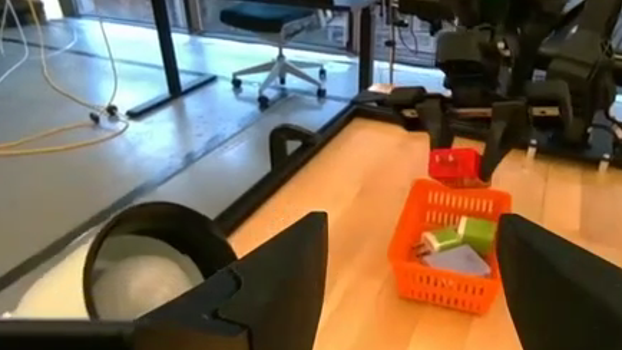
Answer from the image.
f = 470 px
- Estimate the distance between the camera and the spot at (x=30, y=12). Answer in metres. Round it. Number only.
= 4.4
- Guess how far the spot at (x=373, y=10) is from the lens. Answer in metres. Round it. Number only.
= 2.4
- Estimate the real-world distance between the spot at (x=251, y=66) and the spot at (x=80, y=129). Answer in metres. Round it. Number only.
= 1.2
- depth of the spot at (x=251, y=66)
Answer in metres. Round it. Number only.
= 3.5
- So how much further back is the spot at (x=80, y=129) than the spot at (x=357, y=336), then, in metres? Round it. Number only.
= 2.3
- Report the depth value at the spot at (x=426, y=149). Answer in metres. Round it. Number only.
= 0.7
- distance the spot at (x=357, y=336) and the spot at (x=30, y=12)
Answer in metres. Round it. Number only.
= 5.0
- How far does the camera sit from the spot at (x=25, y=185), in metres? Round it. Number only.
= 2.3
